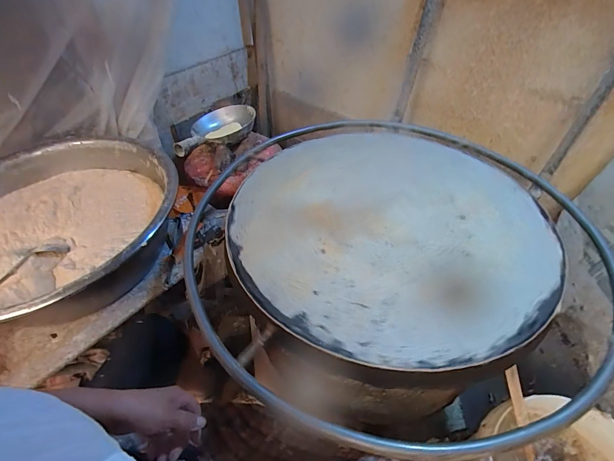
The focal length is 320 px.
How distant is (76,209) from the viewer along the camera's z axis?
851mm

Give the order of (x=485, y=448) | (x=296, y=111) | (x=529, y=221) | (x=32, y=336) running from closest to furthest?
(x=485, y=448)
(x=529, y=221)
(x=32, y=336)
(x=296, y=111)

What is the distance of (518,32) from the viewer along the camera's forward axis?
775mm

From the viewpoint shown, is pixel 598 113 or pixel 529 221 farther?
pixel 598 113

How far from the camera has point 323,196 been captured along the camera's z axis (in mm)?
688

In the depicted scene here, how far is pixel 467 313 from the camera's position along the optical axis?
504 millimetres

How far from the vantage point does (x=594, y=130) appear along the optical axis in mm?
776

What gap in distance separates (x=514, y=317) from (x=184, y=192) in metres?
0.92

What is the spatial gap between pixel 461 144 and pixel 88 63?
1.08 meters

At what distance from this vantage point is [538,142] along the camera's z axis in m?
0.87

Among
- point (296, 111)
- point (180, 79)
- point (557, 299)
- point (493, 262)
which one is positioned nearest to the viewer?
point (557, 299)

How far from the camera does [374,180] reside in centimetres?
72.5

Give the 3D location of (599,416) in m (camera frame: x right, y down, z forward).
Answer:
(0.513, 0.326, 0.572)

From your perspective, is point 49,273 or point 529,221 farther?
point 49,273

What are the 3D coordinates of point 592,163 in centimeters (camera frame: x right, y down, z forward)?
(72.3, -17.0, 82.0)

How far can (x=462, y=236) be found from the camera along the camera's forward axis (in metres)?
0.61

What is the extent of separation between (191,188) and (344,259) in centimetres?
64.0

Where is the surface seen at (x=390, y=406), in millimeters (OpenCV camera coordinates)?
(153, 322, 589)

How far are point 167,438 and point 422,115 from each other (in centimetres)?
104.0

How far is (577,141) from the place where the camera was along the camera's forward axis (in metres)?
0.81

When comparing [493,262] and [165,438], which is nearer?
[165,438]

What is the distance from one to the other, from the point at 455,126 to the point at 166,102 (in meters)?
0.98

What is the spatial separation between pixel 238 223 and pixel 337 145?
0.35 meters
